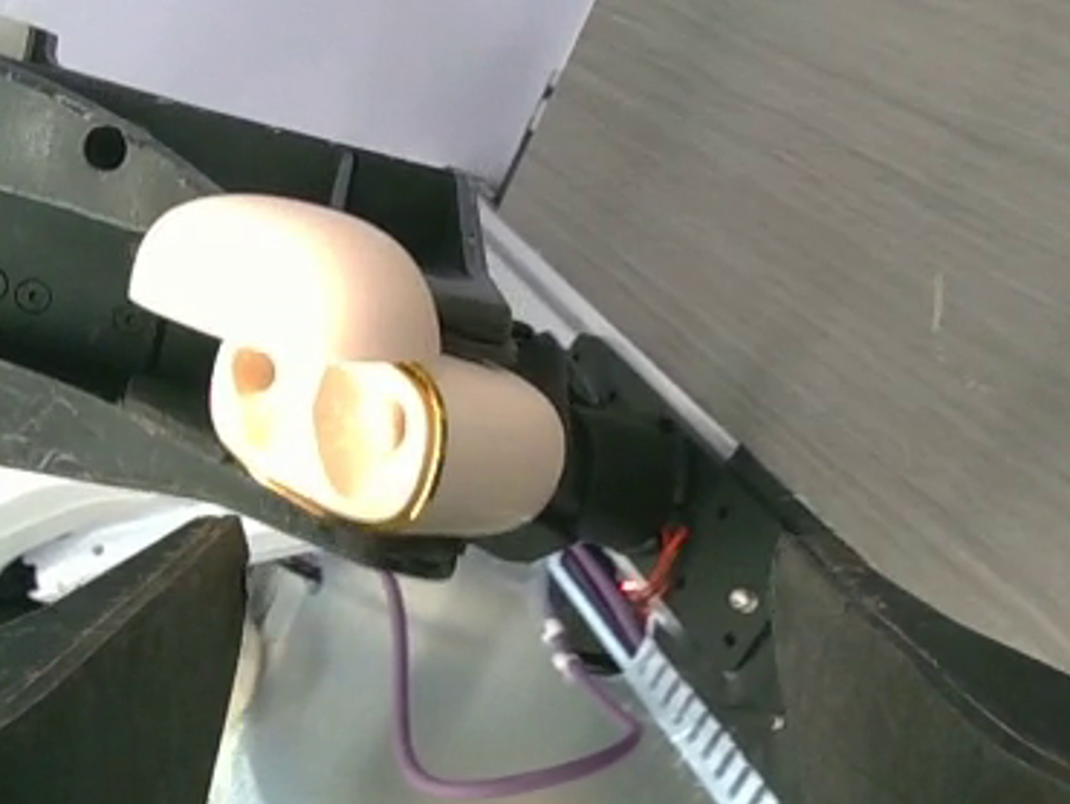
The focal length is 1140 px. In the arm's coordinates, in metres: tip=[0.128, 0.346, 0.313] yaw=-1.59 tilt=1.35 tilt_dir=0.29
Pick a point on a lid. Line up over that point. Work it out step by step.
Lid: at (299, 281)
Going straight down, the gripper lands at: (503, 563)
Error right in the picture ≈ 0.012 m, after correcting for the viewing angle (in raw pixels, the point is left of the landing spot)
Error up in the picture ≈ 0.025 m
Picture right, in the arm's axes = (cos(yaw), sin(yaw)) = (cos(-1.59), sin(-1.59)) = (-0.019, -1.000)
Picture up, in the arm's axes = (-sin(yaw), cos(yaw)) = (1.000, -0.019)
Move = error right × picture right + error up × picture up = 0.012 × (-0.019, -1.000) + 0.025 × (1.000, -0.019) = (0.025, -0.012) m
New position = tip + move = (0.128, 0.346) + (0.025, -0.012) = (0.153, 0.334) m
Length of the move = √(0.025² + (-0.012)²) = 0.028 m
Lined up to begin with (within 0.02 m)? 0.028 ≥ 0.02, so no
